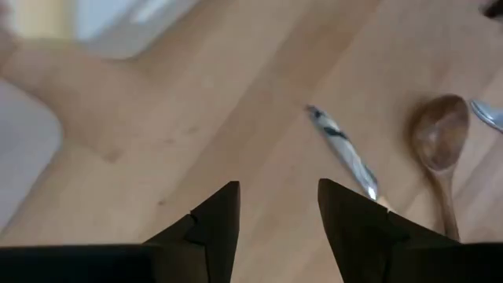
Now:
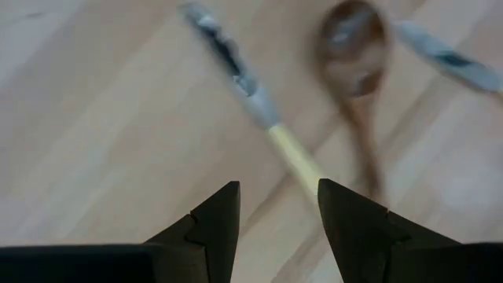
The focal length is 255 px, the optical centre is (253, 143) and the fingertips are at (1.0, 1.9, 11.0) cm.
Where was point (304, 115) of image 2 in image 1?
[397, 185]
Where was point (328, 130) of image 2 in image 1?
[414, 193]
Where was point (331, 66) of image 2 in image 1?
[420, 149]
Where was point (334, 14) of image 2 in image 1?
[427, 111]
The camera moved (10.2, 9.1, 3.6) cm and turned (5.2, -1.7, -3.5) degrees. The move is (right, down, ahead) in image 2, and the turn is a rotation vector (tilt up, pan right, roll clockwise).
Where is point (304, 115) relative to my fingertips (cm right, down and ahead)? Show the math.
Match in image 1: (397, 185)
Lens distortion: small
With the camera's turn undone = (397, 185) rotated by (-5.2, 1.7, 3.5) degrees = (407, 220)
Shift in y = 220 - 115 = 105 px
Pixels from centre = 220 - 143 = 77 px
Depth = (focal length × move down - pixels from centre × move ahead) / shift = (255 × 9.1 - 77 × 3.6) / 105 = (2320.5 - 277.2) / 105 = 2043.3 / 105 = 19.5 cm
Right of the camera = (x - centre x) × depth / focal length = (304 - 253) × 19.5 / 255 = 3.9 cm
Down from the camera = (y - centre y) × depth / focal length = (115 - 143) × 19.5 / 255 = -2.1 cm
Offset = (right, down, depth) - fingertips = (3.9, -2.1, 19.5) - (1.0, 1.9, 11.0) = (2.9, -4.0, 8.5) cm
Is that point where the fingertips would close? no
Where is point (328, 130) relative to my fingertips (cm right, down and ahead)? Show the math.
Match in image 1: (414, 193)
Lens distortion: small
With the camera's turn undone = (414, 193) rotated by (-5.2, 1.7, 3.5) degrees = (425, 229)
Shift in y = 229 - 130 = 99 px
Pixels from centre = 229 - 143 = 86 px
Depth = (focal length × move down - pixels from centre × move ahead) / shift = (255 × 9.1 - 86 × 3.6) / 99 = (2320.5 - 309.6) / 99 = 2010.9 / 99 = 20.3 cm
Right of the camera = (x - centre x) × depth / focal length = (328 - 253) × 20.3 / 255 = 6.0 cm
Down from the camera = (y - centre y) × depth / focal length = (130 - 143) × 20.3 / 255 = -1.0 cm
Offset = (right, down, depth) - fingertips = (6.0, -1.0, 20.3) - (1.0, 1.9, 11.0) = (5.0, -2.9, 9.3) cm
Is that point where the fingertips would close? no
